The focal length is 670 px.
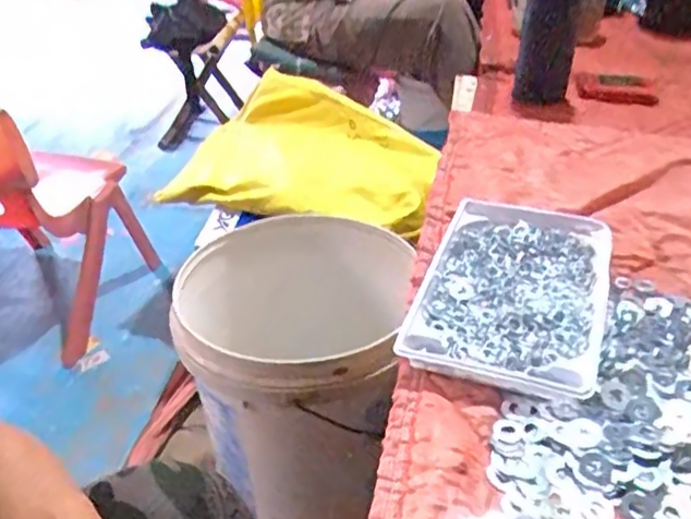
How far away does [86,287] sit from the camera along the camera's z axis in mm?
1185

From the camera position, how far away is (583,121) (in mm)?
819

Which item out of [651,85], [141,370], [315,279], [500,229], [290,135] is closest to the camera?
[500,229]

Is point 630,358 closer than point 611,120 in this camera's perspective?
Yes

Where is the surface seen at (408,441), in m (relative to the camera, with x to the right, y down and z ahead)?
(0.045, 0.130, 0.484)

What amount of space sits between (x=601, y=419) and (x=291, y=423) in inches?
14.37

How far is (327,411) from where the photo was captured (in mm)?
719

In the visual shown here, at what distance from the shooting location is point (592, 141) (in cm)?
77.2

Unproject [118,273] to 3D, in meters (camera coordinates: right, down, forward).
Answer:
(-0.446, 0.027, 1.325)

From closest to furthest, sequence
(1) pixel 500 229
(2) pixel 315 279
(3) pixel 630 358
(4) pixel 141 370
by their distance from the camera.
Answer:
(3) pixel 630 358, (1) pixel 500 229, (2) pixel 315 279, (4) pixel 141 370

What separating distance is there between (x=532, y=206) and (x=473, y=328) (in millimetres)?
172

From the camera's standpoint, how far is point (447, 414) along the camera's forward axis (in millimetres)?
505

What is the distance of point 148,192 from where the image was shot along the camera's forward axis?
1546 mm

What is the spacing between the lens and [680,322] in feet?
1.814

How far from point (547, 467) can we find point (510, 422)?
0.141ft

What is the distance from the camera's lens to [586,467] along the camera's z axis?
455 millimetres

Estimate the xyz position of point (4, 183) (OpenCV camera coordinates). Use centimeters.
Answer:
(-49.6, -11.0, 98.2)

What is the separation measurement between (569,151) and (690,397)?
0.355 m

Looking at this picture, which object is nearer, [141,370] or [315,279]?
[315,279]

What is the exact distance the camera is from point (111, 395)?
1249mm

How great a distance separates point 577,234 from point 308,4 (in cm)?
82.5

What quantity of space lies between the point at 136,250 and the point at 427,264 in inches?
32.41

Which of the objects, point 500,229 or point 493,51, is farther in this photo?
point 493,51
